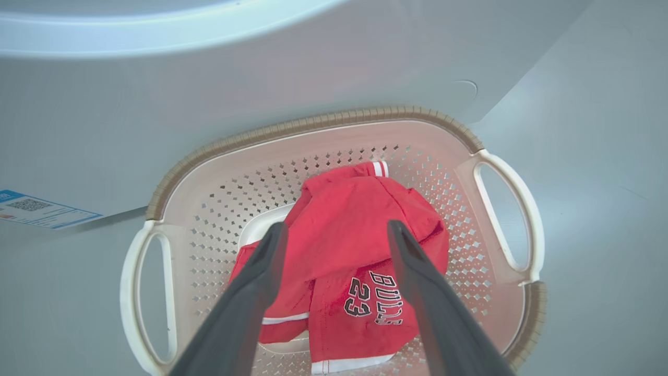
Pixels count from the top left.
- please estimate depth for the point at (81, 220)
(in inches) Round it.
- 7in
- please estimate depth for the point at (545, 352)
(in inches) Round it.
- 13in
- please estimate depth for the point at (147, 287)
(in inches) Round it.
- 9in
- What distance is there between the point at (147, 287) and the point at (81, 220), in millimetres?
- 87mm
